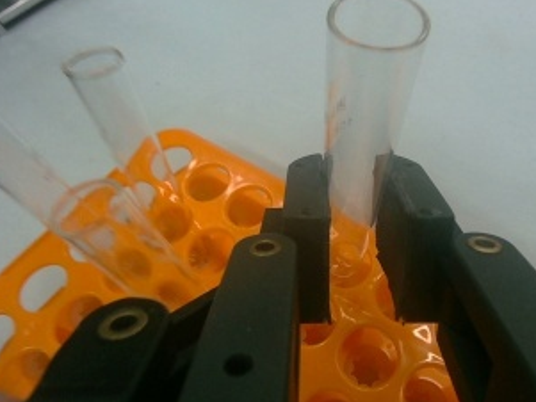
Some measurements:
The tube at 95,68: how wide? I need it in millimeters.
about 15 mm

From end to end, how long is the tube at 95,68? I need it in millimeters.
about 71 mm

